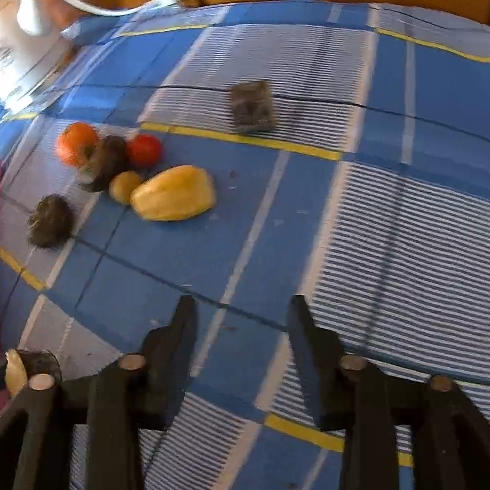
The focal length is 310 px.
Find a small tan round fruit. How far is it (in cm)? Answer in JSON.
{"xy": [124, 184], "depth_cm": 19.6}
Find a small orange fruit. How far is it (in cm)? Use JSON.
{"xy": [73, 143], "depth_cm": 21.8}
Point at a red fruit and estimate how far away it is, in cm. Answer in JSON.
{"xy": [143, 150], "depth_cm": 20.7}
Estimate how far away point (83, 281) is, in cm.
19.1
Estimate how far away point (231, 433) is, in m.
0.129
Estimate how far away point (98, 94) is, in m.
0.288
